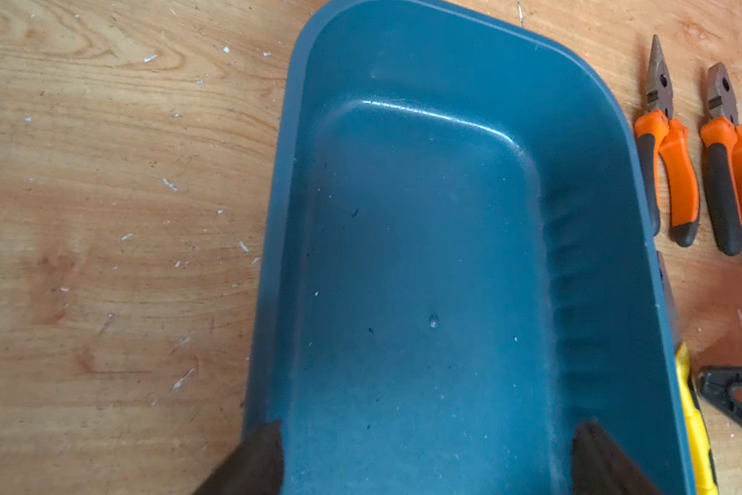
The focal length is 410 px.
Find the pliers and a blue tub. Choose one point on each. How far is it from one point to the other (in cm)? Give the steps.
Pliers: pixel (662, 134), depth ≈ 29.5 cm
Blue tub: pixel (462, 325), depth ≈ 20.6 cm
Offset across the image ≈ 18.5 cm
Depth offset = 29.5 - 20.6 = 8.9 cm
Distance = sqrt(offset across the image^2 + depth offset^2) = sqrt(18.5^2 + 8.9^2) = 20.5 cm
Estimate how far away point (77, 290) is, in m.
0.154
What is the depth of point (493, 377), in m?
0.205
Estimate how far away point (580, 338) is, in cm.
21.1
